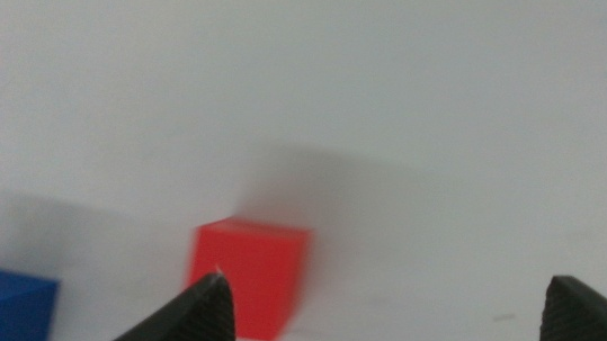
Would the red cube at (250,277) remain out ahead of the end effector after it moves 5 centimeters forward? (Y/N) Y
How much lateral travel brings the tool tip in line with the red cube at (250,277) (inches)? left: 2.1
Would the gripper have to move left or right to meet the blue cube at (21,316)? left
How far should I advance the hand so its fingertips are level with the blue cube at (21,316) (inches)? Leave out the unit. 5.0
